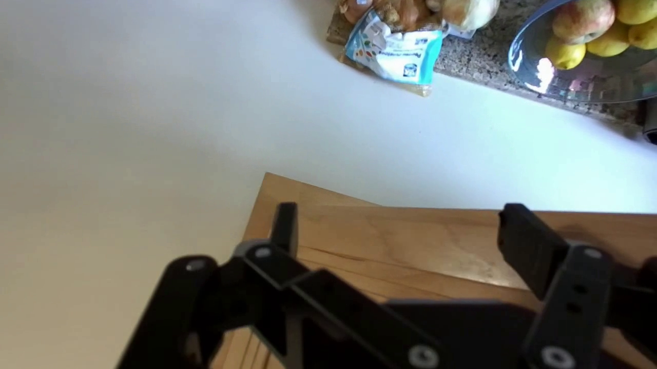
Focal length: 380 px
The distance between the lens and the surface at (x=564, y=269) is 10 cm.
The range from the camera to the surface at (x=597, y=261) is 11 cm.
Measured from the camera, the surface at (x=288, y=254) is 11 cm away.
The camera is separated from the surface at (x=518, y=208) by 15 cm.
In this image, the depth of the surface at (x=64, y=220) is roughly 66 cm.
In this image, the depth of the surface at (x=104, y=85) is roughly 73 cm.
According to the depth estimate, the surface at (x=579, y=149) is 76 cm from the camera.
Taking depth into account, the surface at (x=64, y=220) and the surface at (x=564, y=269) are 77 cm apart.
